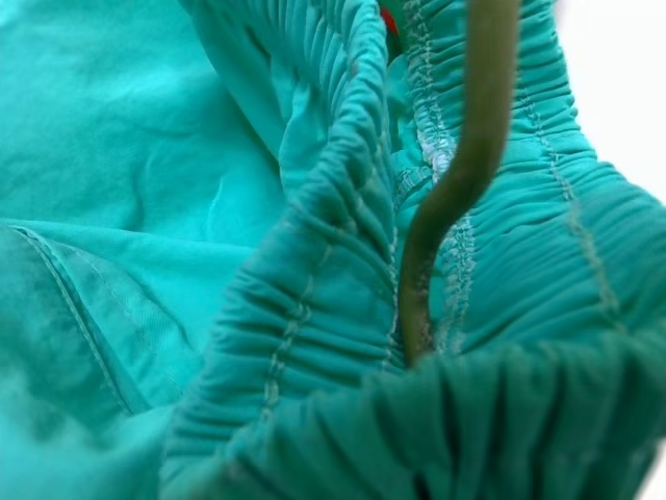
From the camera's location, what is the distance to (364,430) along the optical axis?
0.064 m

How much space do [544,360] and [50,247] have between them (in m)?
0.148

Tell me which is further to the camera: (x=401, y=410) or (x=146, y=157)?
(x=146, y=157)

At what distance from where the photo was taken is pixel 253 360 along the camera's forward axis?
78 mm

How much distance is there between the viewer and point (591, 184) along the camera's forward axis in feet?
0.338

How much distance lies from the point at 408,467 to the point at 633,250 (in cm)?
7.6

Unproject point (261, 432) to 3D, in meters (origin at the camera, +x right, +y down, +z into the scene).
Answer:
(-0.012, 0.031, 0.069)

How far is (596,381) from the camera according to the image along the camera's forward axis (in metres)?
0.064

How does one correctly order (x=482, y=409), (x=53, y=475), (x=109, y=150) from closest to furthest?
(x=482, y=409) → (x=53, y=475) → (x=109, y=150)

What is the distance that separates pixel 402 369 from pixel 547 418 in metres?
0.027

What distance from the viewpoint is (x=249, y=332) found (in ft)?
0.251

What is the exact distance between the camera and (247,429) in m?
0.073

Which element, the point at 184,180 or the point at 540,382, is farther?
the point at 184,180

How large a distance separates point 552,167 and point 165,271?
12.8 centimetres

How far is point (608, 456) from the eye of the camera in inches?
2.66

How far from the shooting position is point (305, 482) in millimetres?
67

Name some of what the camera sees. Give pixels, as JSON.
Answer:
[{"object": "wire", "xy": [457, 178]}]

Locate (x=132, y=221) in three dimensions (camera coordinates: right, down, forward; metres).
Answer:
(-0.078, -0.011, 0.161)
